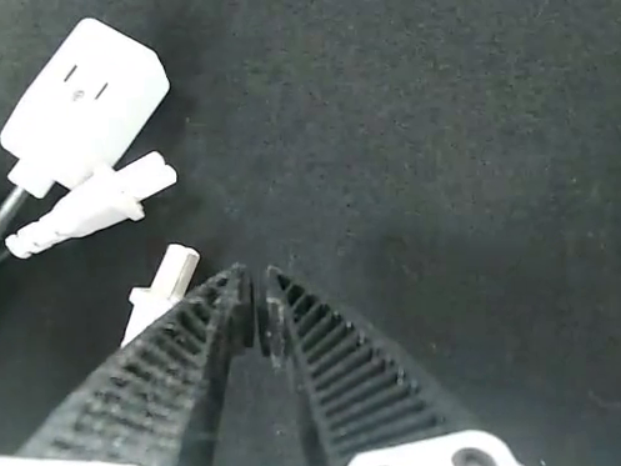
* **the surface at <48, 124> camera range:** 16.6 cm.
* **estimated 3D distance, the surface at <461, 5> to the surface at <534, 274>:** 9.2 cm.
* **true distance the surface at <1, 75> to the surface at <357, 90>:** 12.1 cm.
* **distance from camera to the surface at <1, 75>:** 19.0 cm.
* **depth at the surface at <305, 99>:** 18.6 cm.
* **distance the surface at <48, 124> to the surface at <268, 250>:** 7.6 cm.
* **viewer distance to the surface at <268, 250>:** 17.8 cm.
